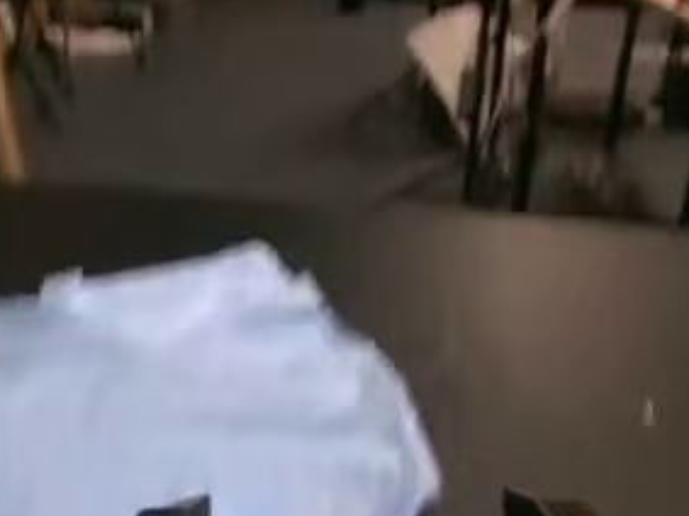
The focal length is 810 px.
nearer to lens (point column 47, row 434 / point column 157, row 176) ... point column 47, row 434
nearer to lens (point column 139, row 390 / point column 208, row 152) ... point column 139, row 390
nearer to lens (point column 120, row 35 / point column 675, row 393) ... point column 675, row 393
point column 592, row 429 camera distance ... 0.41 metres
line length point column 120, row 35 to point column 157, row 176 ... 2.15 metres
